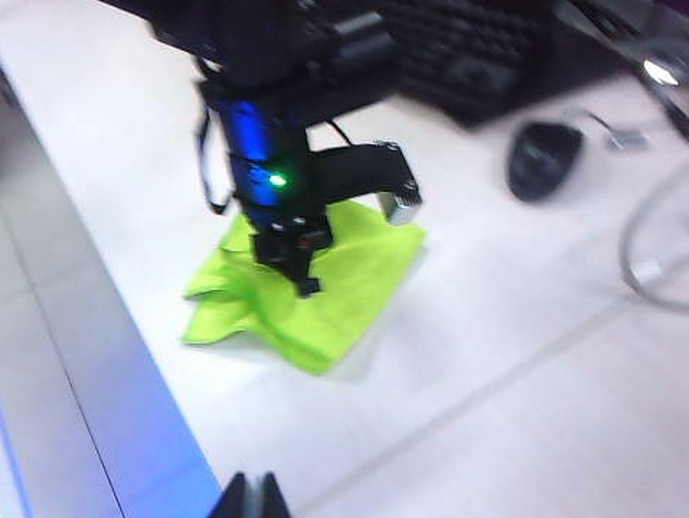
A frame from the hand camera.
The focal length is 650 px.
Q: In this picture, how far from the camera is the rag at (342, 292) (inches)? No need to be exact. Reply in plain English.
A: The rag at (342, 292) appears at a camera distance of 21 in.
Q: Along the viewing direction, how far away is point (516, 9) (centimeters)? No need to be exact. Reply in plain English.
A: The z-distance from the camera to point (516, 9) is 73 cm.
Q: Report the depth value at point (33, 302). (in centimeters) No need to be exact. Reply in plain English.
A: Relative to the camera, point (33, 302) sits at a depth of 151 cm.
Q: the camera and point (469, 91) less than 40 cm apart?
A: nope
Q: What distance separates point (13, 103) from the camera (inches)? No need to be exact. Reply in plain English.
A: Looking through the camera, point (13, 103) is about 81 in away.
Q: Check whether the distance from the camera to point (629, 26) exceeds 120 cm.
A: nope
